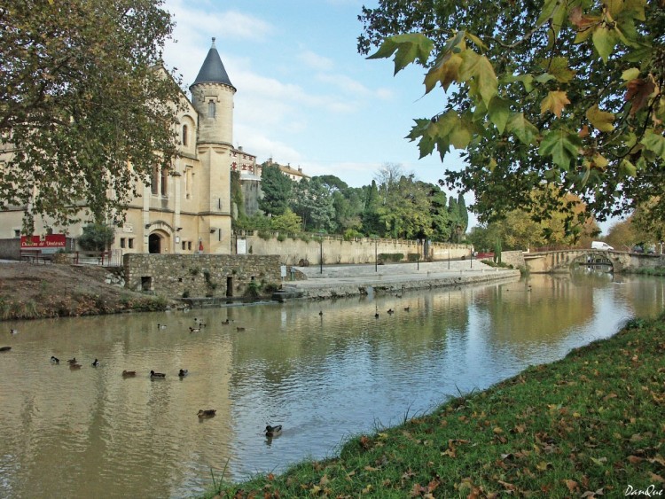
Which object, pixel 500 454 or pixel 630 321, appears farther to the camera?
pixel 630 321

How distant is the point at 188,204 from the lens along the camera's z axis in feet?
116

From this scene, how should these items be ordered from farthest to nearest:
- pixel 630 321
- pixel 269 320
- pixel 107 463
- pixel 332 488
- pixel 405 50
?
pixel 269 320, pixel 630 321, pixel 107 463, pixel 332 488, pixel 405 50

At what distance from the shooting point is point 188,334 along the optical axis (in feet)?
53.2

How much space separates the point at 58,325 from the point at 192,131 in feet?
67.2

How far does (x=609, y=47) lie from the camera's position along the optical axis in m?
2.20

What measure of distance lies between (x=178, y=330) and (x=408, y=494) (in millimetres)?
14314

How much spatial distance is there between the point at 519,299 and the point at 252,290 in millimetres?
15500

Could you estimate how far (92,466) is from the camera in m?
6.43

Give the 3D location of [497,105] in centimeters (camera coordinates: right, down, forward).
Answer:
(68, -59, 216)

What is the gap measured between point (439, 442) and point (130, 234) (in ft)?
95.9

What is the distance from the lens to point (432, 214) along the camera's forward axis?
68938 mm

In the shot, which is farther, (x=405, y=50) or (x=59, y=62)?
(x=59, y=62)

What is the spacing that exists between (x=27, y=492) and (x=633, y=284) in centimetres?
4835

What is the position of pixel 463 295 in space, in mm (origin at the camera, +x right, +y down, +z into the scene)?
(8288, 2922, 33156)

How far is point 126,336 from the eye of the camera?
15875 millimetres

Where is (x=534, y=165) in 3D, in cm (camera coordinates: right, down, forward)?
(329, -137, 853)

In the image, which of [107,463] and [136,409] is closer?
[107,463]

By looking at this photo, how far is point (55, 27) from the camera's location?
451 inches

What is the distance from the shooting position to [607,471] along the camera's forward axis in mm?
3785

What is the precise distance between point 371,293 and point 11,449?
2550cm

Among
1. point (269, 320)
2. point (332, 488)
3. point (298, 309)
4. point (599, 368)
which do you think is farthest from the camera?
point (298, 309)

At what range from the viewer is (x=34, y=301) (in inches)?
737
